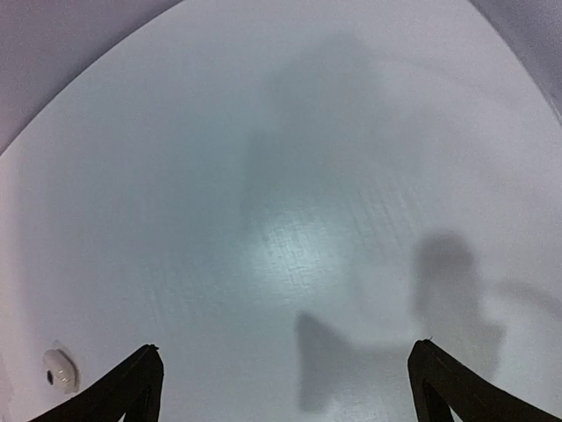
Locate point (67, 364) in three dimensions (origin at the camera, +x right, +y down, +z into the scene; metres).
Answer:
(-0.244, 0.175, 0.248)

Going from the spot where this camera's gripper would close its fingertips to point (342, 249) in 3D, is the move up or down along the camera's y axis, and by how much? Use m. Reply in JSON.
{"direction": "up", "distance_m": 0.025}

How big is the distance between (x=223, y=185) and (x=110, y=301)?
0.534 ft

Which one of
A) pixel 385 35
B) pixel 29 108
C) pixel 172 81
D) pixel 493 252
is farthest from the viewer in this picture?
pixel 29 108

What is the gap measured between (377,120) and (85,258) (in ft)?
1.019

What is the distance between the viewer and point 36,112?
0.357 meters

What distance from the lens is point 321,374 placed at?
0.197m

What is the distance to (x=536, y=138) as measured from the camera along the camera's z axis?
184 millimetres

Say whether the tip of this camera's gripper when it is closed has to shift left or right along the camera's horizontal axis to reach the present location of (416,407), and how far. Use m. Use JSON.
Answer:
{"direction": "right", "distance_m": 0.046}

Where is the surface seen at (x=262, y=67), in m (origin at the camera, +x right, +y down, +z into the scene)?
(-0.018, -0.131, 0.253)

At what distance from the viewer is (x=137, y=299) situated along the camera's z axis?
0.243 m

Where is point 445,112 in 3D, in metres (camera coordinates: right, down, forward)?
(0.131, -0.078, 0.207)

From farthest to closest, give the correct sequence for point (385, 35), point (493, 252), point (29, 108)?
point (29, 108), point (385, 35), point (493, 252)

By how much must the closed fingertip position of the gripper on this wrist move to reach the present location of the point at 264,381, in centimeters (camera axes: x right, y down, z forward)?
(-1.5, 7.9, 11.2)

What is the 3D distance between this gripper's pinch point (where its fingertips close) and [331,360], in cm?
12.3

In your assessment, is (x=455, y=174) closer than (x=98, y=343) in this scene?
Yes

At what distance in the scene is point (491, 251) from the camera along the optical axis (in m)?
0.182

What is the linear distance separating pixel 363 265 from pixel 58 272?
1.076 ft

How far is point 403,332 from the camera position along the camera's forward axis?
0.189m

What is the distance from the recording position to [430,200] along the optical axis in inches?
7.87

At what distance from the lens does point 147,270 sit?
24.5cm

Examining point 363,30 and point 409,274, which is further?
point 363,30

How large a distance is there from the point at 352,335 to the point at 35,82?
509 millimetres

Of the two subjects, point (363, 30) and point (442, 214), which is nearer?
point (442, 214)

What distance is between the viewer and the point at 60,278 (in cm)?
27.5

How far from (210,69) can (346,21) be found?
14.0cm

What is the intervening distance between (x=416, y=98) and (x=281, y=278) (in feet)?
0.582
